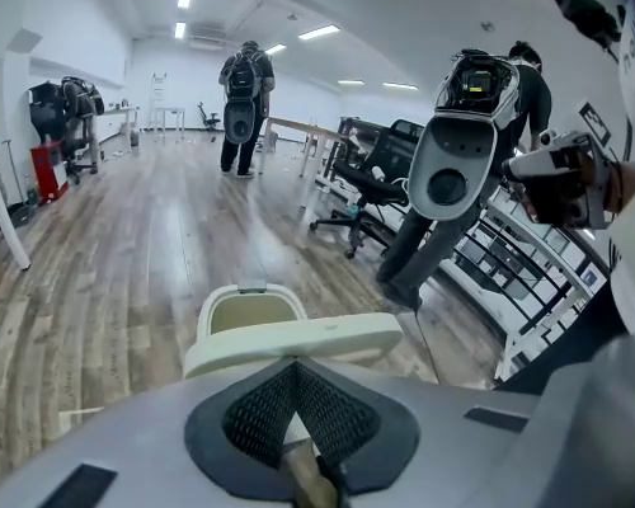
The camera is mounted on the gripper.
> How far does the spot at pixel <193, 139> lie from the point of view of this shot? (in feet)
12.5
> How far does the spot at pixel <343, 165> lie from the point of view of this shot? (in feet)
4.2
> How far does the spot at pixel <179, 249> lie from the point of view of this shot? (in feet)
3.1
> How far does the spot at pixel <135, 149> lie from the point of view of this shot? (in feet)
7.7
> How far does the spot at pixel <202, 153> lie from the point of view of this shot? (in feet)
9.2
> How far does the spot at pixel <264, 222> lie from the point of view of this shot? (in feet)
4.8
